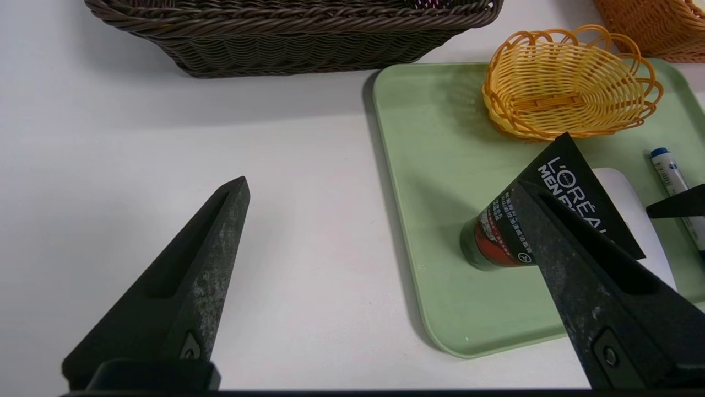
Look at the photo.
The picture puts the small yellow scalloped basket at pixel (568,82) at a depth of 372 millimeters.
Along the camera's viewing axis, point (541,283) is 306 millimeters out.
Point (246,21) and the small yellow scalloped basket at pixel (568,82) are 330 millimeters apart.
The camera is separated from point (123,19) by 213 millimeters.
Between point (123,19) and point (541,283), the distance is 364 millimeters.
